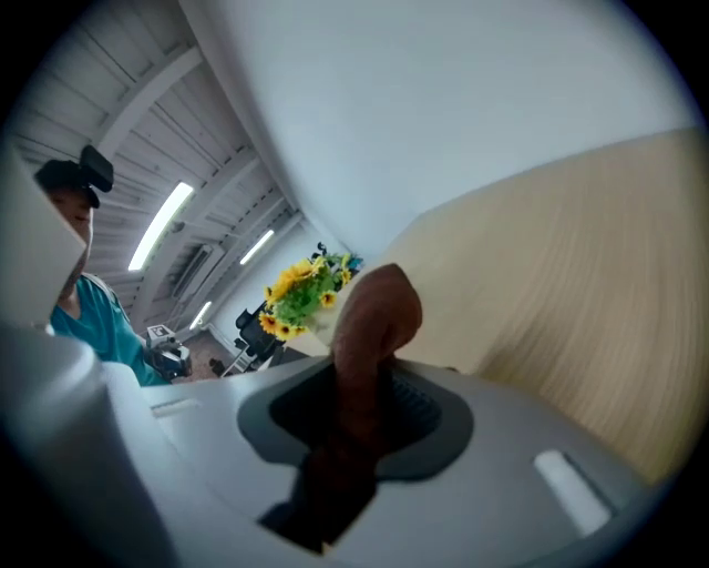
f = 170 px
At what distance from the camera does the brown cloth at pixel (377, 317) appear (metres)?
0.088 metres
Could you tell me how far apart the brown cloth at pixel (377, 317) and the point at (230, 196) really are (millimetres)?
3653 millimetres
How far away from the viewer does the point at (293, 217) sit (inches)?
161.6 inches
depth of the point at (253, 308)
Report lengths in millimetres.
3959 millimetres
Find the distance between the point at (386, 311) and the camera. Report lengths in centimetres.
8.9 centimetres
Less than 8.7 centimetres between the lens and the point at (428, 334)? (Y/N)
N
